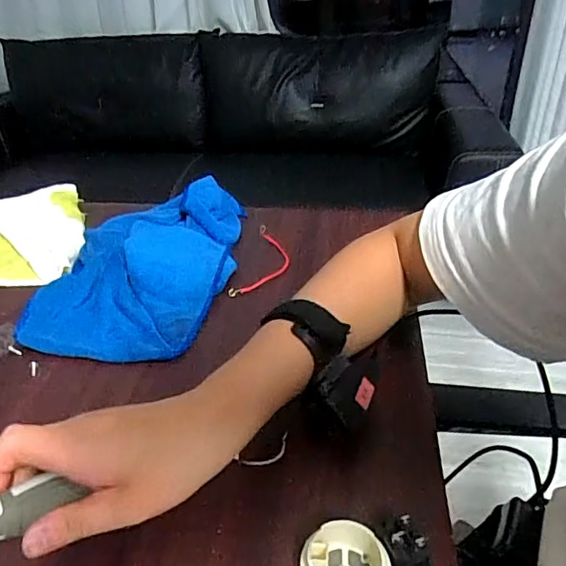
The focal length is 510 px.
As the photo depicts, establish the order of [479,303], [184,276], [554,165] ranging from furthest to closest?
[184,276]
[479,303]
[554,165]

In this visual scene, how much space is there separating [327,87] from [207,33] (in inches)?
21.27

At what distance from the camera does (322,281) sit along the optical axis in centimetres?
38.2

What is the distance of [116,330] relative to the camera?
465 millimetres

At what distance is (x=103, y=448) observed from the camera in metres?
0.270

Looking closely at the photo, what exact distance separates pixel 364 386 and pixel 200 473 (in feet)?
0.452

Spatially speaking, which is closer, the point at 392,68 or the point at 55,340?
the point at 55,340

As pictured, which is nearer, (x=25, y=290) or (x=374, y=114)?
(x=25, y=290)

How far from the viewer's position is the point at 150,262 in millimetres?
523

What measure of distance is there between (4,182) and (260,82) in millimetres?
1246

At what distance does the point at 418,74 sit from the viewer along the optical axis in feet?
6.234

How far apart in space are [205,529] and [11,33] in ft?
7.331

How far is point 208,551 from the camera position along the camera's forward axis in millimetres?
305

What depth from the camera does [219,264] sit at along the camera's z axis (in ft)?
1.782

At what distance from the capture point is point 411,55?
183.1 centimetres

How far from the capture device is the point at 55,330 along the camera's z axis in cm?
46.2

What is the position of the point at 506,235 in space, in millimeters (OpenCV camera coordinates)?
(137, -29, 320)

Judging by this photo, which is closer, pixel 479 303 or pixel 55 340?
pixel 479 303

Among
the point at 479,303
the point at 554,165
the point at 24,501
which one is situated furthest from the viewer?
the point at 479,303

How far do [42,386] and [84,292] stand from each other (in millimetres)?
109

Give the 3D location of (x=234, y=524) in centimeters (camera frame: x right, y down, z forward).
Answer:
(-3.0, 14.8, 31.9)

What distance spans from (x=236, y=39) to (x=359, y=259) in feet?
6.313

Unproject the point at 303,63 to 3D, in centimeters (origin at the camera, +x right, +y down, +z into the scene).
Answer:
(9.1, -97.6, 224.6)
